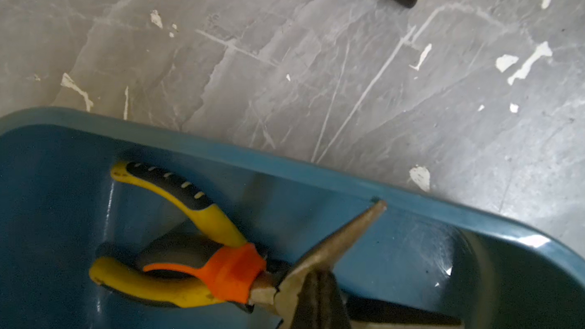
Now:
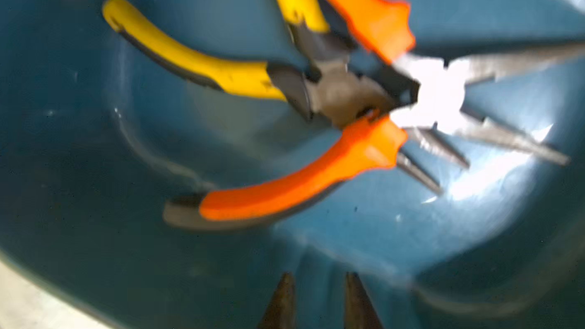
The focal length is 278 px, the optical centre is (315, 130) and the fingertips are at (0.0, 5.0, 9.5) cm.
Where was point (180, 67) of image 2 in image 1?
[147, 299]
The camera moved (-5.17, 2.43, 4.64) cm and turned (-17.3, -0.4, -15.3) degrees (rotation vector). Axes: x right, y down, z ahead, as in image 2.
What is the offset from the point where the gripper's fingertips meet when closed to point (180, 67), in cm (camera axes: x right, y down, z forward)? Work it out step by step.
Match in image 1: (147, 299)
Lens distortion: small, but non-square pixels can throw off triangulation
Estimated depth ≈ 11.6 cm
Right of the camera = (x - centre x) × depth / focal length = (180 - 315) × 11.6 / 278 = -5.6 cm
Down from the camera = (y - centre y) × depth / focal length = (67 - 130) × 11.6 / 278 = -2.6 cm
Offset = (right, down, depth) - fingertips = (-5.6, -2.6, 11.6) - (0.0, 5.0, 9.5) = (-5.6, -7.6, 2.1) cm
Between the fingers? no
